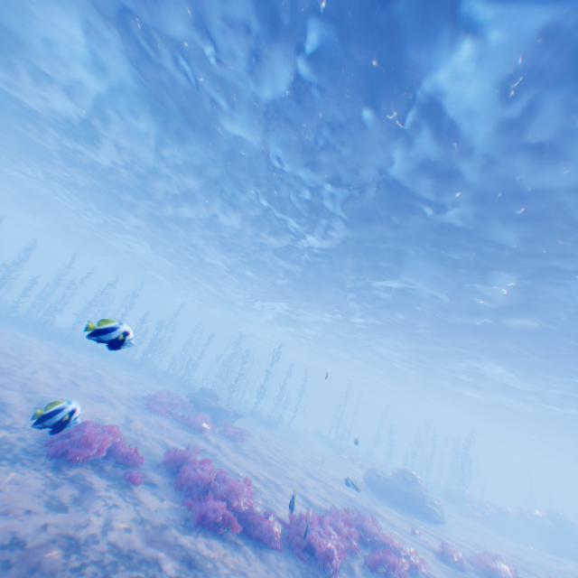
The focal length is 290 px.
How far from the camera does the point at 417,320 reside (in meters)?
23.4

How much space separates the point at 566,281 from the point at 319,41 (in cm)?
1444

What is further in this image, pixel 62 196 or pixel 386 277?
pixel 62 196

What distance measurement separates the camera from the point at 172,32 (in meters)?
9.91

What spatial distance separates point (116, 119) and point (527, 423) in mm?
56144

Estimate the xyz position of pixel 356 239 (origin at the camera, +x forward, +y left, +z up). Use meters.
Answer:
(16.69, -3.89, 2.84)

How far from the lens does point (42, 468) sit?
6.29 meters

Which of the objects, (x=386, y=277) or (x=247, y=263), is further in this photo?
(x=247, y=263)

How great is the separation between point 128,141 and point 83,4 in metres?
6.89

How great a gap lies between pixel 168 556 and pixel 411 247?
15.1m

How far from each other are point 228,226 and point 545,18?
18215 mm

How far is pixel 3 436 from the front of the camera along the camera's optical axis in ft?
22.5

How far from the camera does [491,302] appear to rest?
17.0m

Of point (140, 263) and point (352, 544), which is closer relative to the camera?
point (352, 544)

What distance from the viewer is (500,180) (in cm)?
1009

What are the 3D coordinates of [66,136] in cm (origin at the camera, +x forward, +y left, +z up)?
(1900, 1464, 1000)

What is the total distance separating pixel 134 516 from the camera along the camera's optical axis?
6.00 meters

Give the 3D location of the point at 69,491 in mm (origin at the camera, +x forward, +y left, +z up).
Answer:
(5891, 4482, -4133)

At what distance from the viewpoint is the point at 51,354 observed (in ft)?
60.9

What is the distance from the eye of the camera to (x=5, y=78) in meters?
15.9

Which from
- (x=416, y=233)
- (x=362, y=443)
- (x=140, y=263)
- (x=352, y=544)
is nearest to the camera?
(x=352, y=544)

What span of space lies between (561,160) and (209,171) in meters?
15.1

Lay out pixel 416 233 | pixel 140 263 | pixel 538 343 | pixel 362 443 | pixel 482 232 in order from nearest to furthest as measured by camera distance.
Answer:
pixel 482 232 < pixel 416 233 < pixel 538 343 < pixel 140 263 < pixel 362 443
